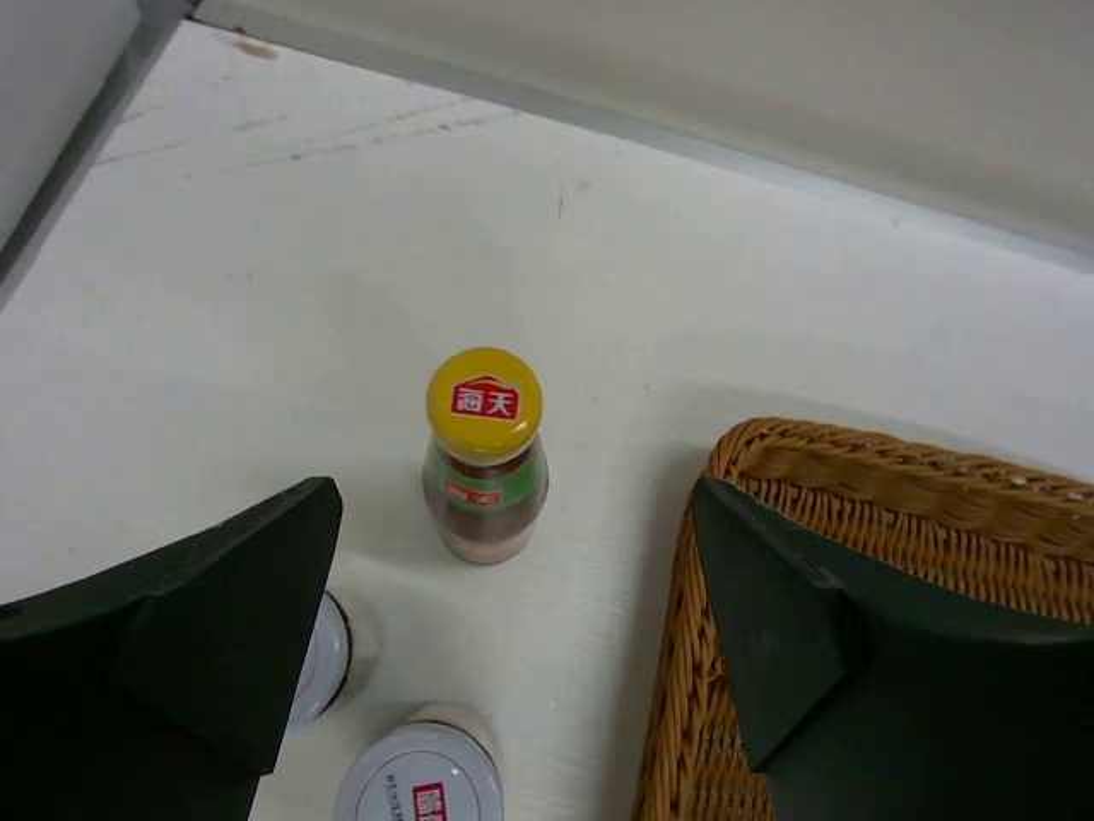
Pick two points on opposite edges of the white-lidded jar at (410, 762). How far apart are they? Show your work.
Real size ≈ 5.0 cm
Endpoints: (356, 762), (494, 762)
Size in pixels = 494 − 356 = 138 px
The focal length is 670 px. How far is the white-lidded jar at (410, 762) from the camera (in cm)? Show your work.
Depth = focal length × real size / size in pixels = 670 × 5.0 / 138 = 24.3 cm
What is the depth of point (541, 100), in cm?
46.7
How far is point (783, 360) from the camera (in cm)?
40.9
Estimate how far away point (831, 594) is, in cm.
8.1
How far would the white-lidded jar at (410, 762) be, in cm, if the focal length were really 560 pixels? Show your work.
Depth = focal length × real size / size in pixels = 560 × 5.0 / 138 = 20.3 cm
